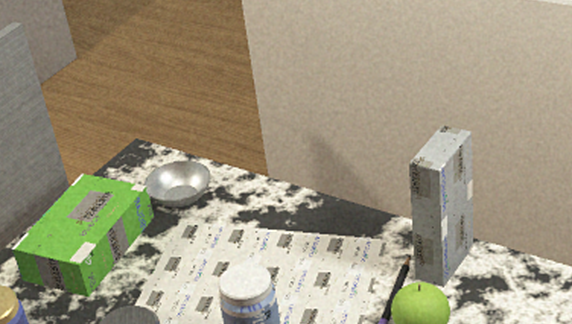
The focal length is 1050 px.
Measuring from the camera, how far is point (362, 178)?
6.402 feet

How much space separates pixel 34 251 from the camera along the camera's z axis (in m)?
1.388

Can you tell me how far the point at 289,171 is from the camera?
2051 millimetres

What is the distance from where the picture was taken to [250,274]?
46.64 inches

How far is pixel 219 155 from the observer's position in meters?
2.885

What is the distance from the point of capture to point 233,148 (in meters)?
2.908

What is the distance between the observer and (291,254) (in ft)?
4.644

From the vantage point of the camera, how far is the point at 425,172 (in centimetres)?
124.3

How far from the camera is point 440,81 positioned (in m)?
1.731
